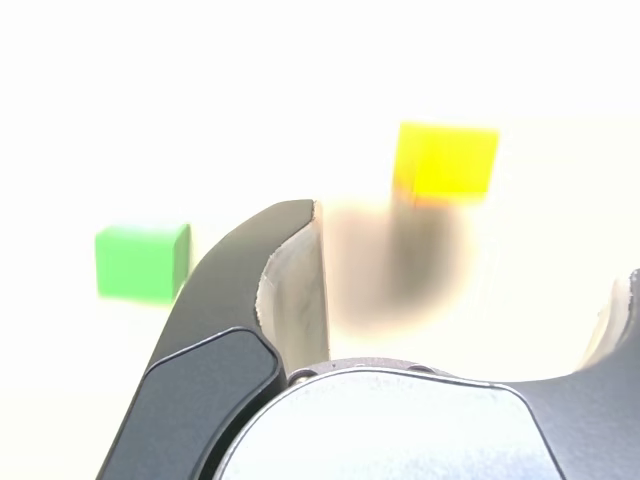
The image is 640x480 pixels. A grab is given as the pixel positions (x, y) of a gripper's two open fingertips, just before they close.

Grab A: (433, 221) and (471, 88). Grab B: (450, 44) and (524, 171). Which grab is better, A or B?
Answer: A

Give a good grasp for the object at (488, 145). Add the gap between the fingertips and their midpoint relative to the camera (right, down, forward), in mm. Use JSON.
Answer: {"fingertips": [[438, 207], [448, 104]], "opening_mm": 59, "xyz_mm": [73, -48, 226]}

